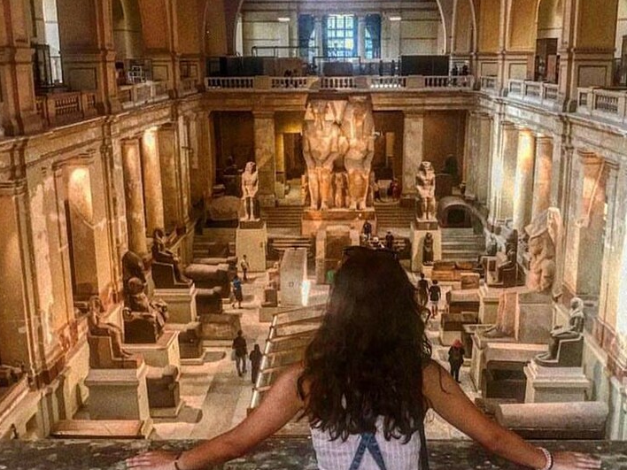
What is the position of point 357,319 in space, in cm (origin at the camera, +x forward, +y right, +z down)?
(271, 16, 30)

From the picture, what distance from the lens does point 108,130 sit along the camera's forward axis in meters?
17.6

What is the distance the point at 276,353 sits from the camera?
1525 centimetres

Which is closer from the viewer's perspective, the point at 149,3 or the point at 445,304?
the point at 445,304

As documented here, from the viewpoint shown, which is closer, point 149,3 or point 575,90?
point 575,90

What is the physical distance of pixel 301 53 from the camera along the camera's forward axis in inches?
1555

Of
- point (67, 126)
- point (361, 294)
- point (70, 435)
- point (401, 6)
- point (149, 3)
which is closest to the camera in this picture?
point (361, 294)

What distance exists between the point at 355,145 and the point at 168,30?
706 cm

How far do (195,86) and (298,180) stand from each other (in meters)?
8.90

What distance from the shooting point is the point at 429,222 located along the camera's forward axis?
77.5 ft

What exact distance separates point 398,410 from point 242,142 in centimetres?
3237

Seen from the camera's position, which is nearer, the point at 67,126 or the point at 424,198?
the point at 67,126

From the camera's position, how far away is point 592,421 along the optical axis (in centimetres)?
1202

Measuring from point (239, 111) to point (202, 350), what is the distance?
14688 millimetres

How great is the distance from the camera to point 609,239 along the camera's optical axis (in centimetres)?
1430

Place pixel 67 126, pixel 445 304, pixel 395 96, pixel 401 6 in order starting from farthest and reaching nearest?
1. pixel 401 6
2. pixel 395 96
3. pixel 445 304
4. pixel 67 126

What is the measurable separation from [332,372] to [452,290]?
1788 centimetres

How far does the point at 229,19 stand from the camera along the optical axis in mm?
35704

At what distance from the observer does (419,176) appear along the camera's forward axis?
23532 millimetres

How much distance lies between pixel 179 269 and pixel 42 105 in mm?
6278

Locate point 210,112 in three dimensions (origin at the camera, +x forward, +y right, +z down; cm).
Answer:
(3036, -410, -486)

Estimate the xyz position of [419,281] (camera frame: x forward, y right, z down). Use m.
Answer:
(20.60, 2.89, 1.28)

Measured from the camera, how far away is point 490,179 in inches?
1028
